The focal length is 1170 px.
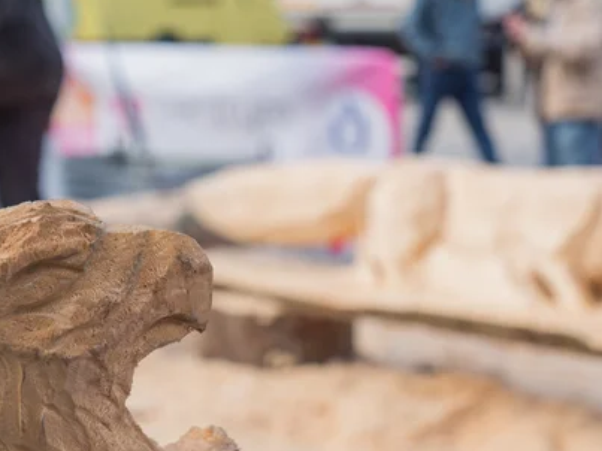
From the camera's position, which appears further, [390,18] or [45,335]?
[390,18]

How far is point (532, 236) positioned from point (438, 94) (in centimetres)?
307

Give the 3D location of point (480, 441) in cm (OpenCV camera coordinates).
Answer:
(56, 67, 362)

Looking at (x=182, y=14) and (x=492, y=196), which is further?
(x=182, y=14)

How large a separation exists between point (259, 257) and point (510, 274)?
1262mm

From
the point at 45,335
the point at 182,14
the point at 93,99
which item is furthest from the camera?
the point at 182,14

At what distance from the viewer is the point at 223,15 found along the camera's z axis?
8.63m

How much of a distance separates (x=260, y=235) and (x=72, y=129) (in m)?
2.20

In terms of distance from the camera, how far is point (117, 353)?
135 centimetres

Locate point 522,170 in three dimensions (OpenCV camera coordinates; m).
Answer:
(0.74, -0.18, 3.92)

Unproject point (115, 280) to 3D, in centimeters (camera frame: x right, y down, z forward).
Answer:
(-21, 6, 133)

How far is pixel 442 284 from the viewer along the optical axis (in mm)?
3814

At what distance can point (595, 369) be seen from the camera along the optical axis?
4420 mm

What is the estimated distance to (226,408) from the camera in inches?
152

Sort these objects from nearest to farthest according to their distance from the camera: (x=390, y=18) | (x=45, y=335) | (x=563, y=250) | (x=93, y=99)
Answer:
(x=45, y=335)
(x=563, y=250)
(x=93, y=99)
(x=390, y=18)

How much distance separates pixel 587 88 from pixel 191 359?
224 centimetres

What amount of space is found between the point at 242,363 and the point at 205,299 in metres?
2.95

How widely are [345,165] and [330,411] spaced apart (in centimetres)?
91

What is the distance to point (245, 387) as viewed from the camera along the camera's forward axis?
4084 mm

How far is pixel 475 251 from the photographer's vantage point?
3802 millimetres

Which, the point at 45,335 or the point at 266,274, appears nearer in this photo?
the point at 45,335

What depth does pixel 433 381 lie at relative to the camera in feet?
13.4

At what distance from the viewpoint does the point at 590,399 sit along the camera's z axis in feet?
13.3
